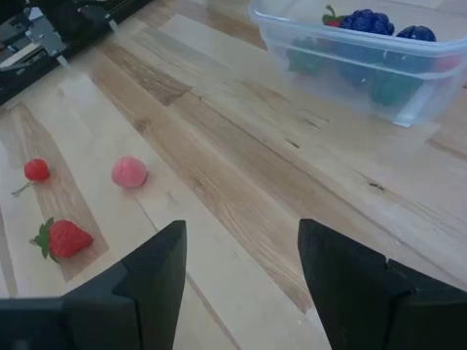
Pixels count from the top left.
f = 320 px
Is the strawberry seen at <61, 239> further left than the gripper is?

Yes

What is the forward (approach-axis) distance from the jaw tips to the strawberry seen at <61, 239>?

0.138 metres

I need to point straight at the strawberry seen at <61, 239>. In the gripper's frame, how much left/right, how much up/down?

0.141 metres left, 0.090 metres down

